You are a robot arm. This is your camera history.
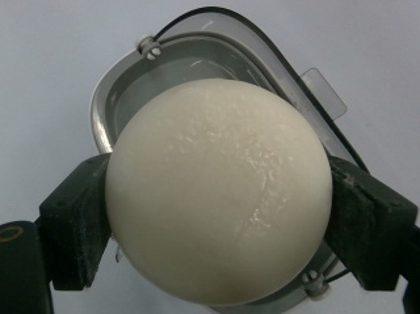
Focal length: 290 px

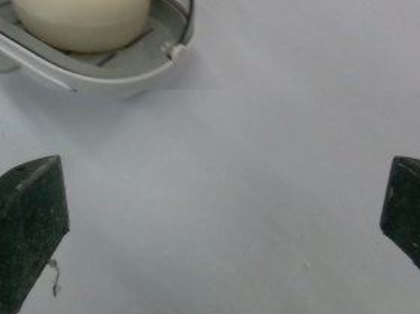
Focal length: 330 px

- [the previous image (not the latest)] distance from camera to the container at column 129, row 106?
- 131 mm
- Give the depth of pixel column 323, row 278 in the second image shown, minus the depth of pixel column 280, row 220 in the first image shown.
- 96 mm
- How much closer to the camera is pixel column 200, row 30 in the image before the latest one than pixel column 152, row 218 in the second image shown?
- 46 mm
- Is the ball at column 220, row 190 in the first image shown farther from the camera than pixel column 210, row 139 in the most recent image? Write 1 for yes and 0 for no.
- 0
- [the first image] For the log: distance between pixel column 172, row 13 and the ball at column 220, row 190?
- 148 mm
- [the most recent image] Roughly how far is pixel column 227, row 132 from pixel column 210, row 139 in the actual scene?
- 11 mm
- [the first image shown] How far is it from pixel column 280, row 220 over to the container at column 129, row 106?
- 89 mm
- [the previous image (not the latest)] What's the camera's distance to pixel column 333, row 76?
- 172 mm
